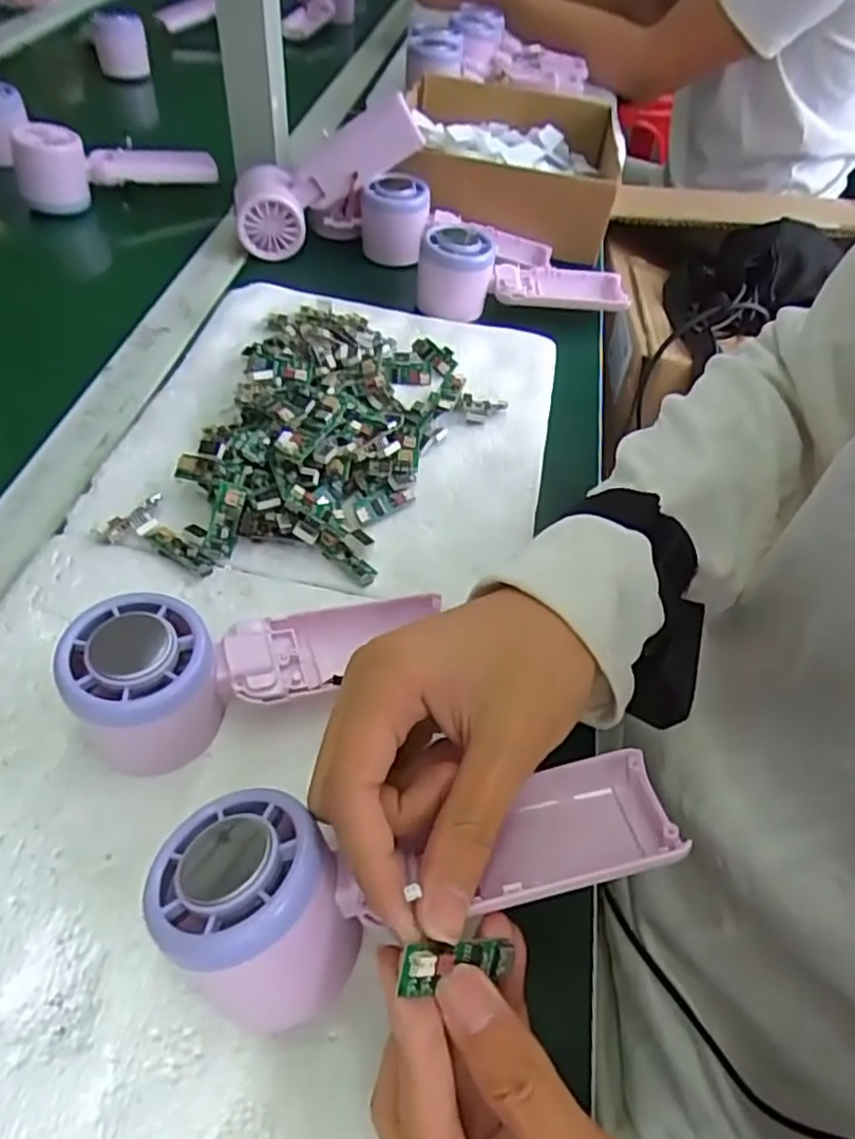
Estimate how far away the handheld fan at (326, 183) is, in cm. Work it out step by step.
Endpoints: (236, 231), (421, 134)
Real size ≈ 16.9 cm
Size in pixels = √((421 - 236)² + (231 - 134)²) = 209 px
Focal length ≈ 710 px
Depth = focal length × real size / size in pixels = 710 × 16.9 / 209 = 57.4 cm
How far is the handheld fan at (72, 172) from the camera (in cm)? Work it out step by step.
Endpoints: (11, 142), (218, 180)
Real size ≈ 18.4 cm
Size in pixels = √((218 - 11)² + (180 - 142)²) = 210 px
Depth = focal length × real size / size in pixels = 710 × 18.4 / 210 = 62.2 cm
